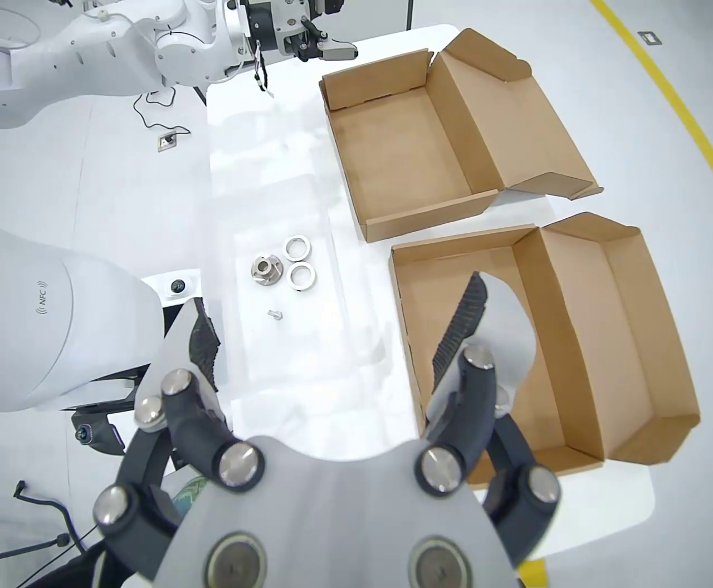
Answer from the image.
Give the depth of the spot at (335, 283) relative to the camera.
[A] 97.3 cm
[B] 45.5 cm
[B]
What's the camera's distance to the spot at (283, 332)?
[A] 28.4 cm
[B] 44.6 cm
[B]
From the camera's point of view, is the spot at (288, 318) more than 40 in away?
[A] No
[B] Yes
[A]
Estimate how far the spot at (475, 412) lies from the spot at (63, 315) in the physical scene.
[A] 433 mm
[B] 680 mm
[A]
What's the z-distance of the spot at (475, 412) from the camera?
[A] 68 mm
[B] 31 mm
[A]
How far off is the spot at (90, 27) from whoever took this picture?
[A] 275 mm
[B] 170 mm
[A]
